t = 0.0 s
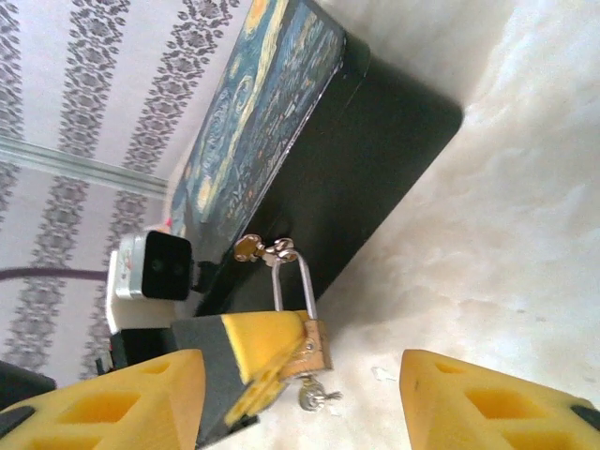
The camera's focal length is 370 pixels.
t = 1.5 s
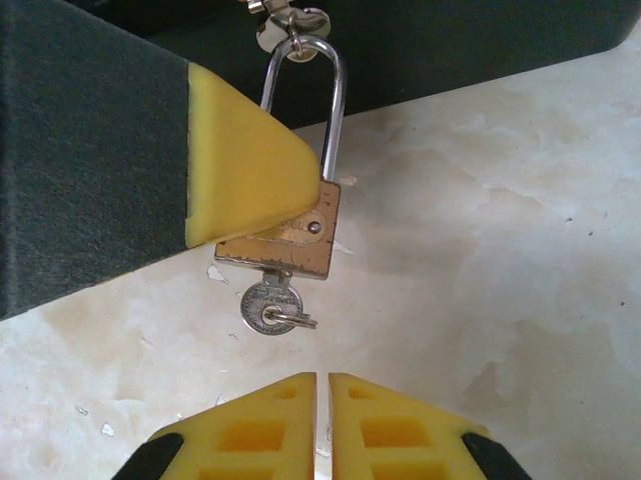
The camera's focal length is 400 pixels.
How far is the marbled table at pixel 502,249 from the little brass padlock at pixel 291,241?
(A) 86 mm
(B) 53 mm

A

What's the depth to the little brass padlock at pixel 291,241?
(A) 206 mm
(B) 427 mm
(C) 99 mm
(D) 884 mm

C

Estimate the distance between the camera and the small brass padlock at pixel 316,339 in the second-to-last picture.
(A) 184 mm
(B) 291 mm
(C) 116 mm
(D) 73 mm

A

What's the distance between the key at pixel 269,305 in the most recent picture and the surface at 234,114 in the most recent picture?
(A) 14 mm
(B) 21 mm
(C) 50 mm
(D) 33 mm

C

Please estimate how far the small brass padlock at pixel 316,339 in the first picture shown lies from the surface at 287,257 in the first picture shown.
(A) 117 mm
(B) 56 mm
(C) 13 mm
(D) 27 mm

B

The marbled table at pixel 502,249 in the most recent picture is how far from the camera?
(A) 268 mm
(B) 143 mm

B

